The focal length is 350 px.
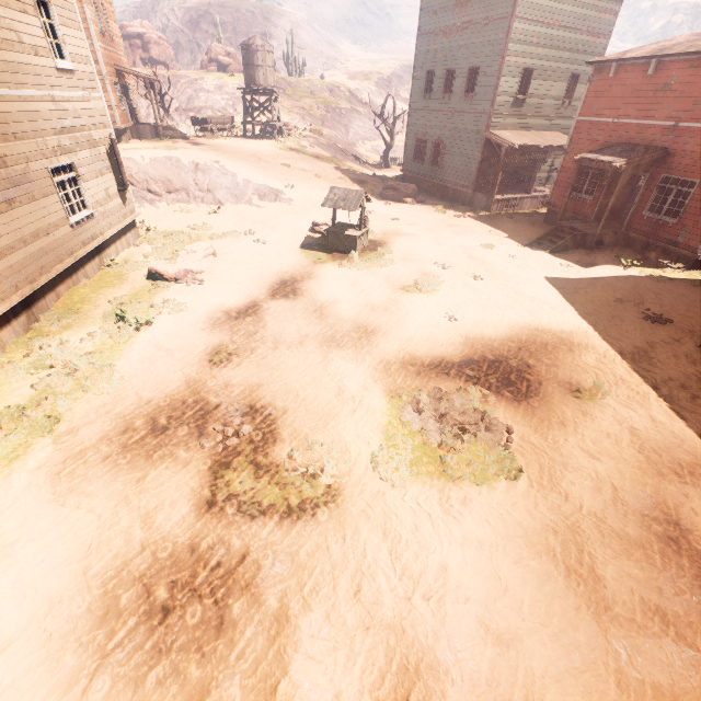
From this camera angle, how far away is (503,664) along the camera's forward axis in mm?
3984

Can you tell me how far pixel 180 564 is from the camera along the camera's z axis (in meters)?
4.70

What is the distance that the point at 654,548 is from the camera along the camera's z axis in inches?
201

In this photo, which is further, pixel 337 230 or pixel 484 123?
pixel 484 123

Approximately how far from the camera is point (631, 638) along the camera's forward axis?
423 cm

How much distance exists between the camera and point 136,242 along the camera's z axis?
48.0 feet

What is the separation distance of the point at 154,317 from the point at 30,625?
24.0 ft

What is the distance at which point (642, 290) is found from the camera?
12062 mm

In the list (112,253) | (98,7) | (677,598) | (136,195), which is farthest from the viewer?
(98,7)

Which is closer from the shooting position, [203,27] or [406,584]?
[406,584]

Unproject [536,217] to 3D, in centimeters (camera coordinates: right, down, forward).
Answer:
(1103, -791, 2083)

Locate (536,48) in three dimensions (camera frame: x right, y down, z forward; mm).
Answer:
(9956, -16183, 18797)

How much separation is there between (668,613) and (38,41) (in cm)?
1793

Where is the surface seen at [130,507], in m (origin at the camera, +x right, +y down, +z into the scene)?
(-3.33, 2.39, 5.32)

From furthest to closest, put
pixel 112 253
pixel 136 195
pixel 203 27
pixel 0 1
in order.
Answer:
pixel 203 27, pixel 136 195, pixel 112 253, pixel 0 1

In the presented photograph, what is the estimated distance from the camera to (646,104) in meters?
14.2

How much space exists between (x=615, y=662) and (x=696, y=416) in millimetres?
5787

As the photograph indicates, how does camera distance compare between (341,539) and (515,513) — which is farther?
(515,513)

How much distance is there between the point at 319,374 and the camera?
26.6 ft

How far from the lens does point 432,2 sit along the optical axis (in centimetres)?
2148

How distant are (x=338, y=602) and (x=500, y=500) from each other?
9.68ft

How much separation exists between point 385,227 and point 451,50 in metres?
12.6

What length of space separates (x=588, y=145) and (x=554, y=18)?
7859 mm
